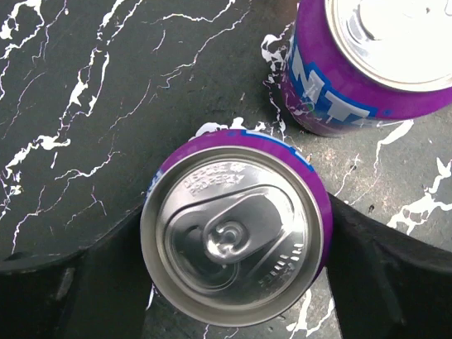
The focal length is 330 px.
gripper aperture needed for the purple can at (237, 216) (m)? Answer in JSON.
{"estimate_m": 0.062}
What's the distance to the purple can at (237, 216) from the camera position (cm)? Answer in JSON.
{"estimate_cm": 10.0}
